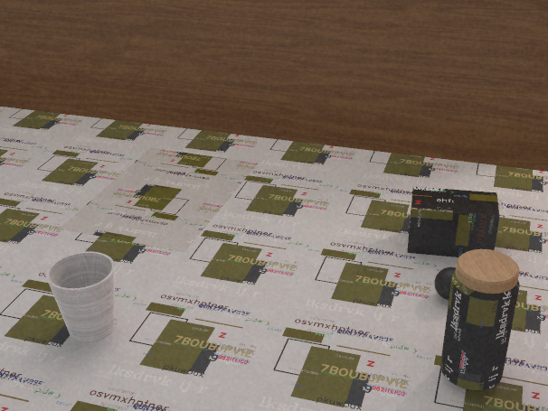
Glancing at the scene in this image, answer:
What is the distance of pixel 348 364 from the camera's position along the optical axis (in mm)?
852

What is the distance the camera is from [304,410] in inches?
31.12

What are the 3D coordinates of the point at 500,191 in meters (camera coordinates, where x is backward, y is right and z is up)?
(-1.200, 0.370, 0.024)

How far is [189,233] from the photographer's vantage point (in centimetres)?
110.7

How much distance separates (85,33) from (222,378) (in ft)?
3.119

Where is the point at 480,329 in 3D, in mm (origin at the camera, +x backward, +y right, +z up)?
(-760, 215, -129)

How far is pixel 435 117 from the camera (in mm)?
1390

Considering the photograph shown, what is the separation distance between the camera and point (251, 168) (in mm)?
1287

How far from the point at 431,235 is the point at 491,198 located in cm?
10.0

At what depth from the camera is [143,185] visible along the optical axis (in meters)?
1.241

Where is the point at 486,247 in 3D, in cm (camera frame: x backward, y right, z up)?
(-101.9, 29.6, -5.8)

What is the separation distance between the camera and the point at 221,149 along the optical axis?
135.6cm

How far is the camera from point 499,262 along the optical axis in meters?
0.763

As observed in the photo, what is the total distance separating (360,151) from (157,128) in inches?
15.72

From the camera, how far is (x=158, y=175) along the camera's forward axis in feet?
4.169

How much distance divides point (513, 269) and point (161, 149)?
77.7 centimetres

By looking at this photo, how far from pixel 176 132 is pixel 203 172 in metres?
0.180
